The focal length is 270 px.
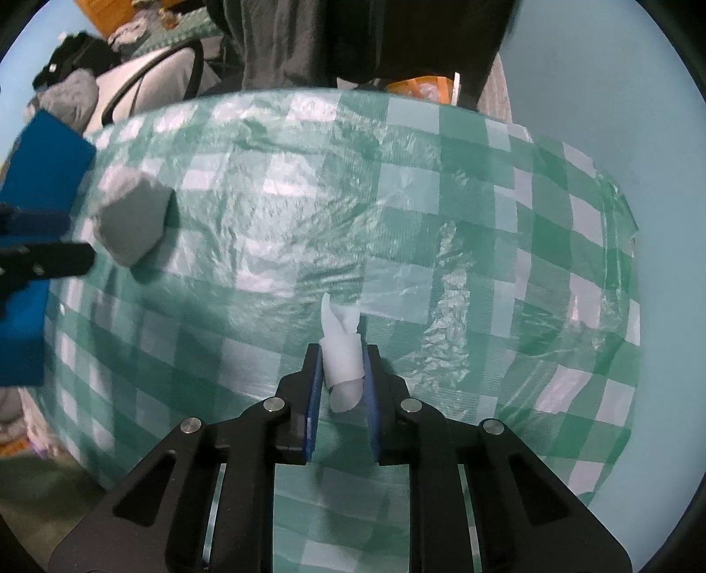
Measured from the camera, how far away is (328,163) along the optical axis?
153 mm

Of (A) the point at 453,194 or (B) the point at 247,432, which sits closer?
(B) the point at 247,432

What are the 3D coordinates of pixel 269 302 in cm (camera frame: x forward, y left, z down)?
(14.3, 3.9, 0.9)

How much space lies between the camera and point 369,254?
0.141 metres

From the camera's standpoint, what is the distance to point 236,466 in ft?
0.161

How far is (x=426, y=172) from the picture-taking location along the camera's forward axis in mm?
145

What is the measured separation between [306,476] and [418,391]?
0.079 m

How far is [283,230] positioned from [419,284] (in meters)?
0.080

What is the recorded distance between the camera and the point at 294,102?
0.543ft

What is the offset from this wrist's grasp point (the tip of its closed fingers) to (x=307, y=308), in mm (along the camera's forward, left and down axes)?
(11, 19, -24)

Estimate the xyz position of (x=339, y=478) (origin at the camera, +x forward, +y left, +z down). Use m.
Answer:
(0.122, 0.001, 0.105)

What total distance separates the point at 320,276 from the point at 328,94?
13.7cm

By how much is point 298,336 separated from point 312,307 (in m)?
0.016

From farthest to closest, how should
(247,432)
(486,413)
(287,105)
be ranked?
(287,105), (486,413), (247,432)

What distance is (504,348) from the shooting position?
0.122m

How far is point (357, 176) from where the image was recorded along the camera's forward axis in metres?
0.150

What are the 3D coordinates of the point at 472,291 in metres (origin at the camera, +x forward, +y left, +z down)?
(0.131, -0.068, 0.003)

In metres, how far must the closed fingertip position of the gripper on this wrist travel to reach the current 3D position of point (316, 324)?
0.024

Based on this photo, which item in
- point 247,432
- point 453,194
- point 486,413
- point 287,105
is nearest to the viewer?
point 247,432

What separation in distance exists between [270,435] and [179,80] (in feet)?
4.189

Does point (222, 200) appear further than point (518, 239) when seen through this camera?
Yes

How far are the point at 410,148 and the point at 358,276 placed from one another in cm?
8.7

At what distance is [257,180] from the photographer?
157 millimetres

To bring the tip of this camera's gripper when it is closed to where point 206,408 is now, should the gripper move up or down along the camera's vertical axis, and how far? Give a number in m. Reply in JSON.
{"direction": "down", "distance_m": 0.037}

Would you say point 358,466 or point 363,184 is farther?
point 363,184

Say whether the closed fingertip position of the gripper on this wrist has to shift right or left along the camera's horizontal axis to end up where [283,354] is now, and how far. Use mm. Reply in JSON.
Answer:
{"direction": "left", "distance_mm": 31}

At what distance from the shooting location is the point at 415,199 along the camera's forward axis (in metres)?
0.143
